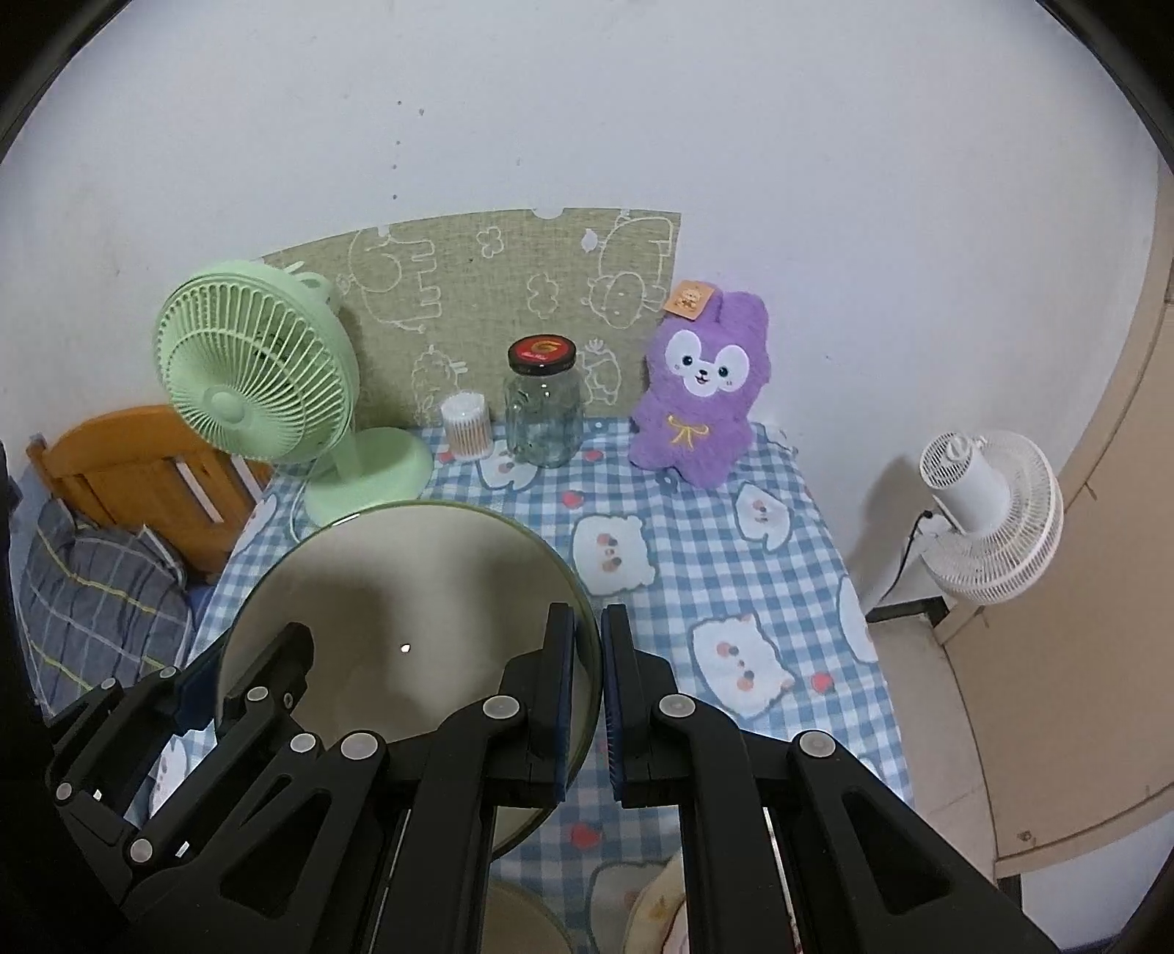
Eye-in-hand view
- Compare the purple plush rabbit at column 706, row 365 with the beige bowl at column 417, row 601: which one is closer to the camera? Use a full sentence.
- Of the beige bowl at column 417, row 601 and the purple plush rabbit at column 706, row 365, the one nearer the lens is the beige bowl.
- How far is the beige bowl at column 417, row 601 away from the purple plush rabbit at column 706, row 365? A rough figure will do. Use a full sentence.
- A string stretched from the beige bowl at column 417, row 601 to the purple plush rabbit at column 706, row 365 would measure 39 centimeters.
- What's the purple plush rabbit at column 706, row 365's width? A rough figure will do. Use a full sentence.
- A grasp on the purple plush rabbit at column 706, row 365 requires a jaw opening of about 12 centimeters.
